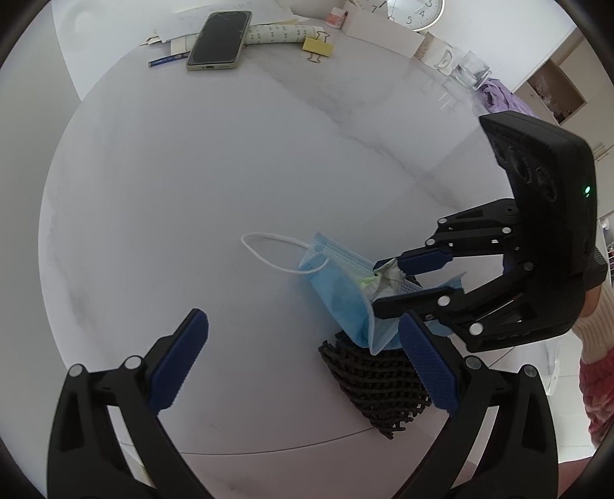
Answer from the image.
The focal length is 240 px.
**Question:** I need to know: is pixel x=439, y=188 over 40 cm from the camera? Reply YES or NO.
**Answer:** NO.

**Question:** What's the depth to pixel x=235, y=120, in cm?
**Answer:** 21.7 cm.

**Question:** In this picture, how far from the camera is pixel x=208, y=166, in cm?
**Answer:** 19.5 cm.

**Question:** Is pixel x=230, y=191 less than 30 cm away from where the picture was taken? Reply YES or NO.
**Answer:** YES.

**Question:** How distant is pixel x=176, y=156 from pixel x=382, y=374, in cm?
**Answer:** 26.1 cm.

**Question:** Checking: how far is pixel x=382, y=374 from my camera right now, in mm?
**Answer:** 156 mm.

